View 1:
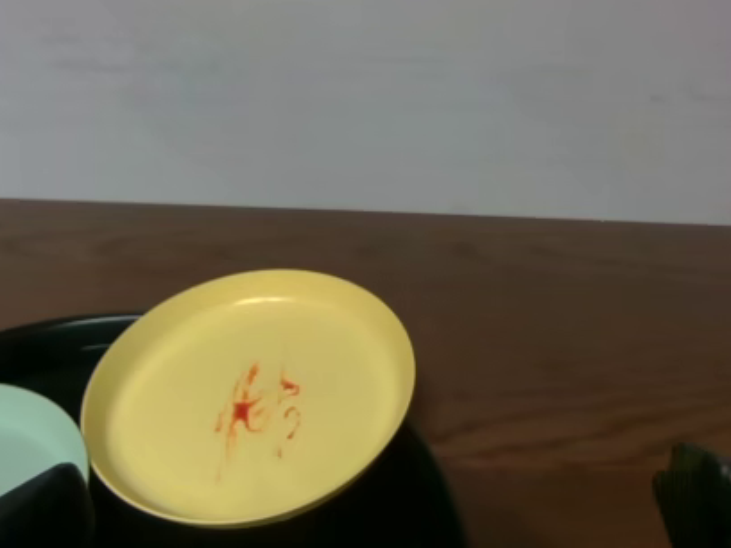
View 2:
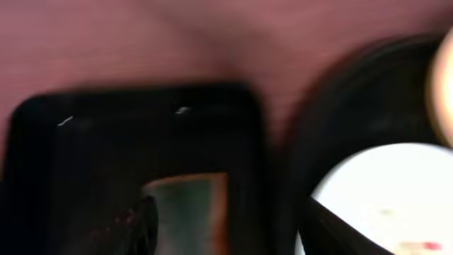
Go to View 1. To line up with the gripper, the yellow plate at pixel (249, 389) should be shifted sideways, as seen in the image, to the right.
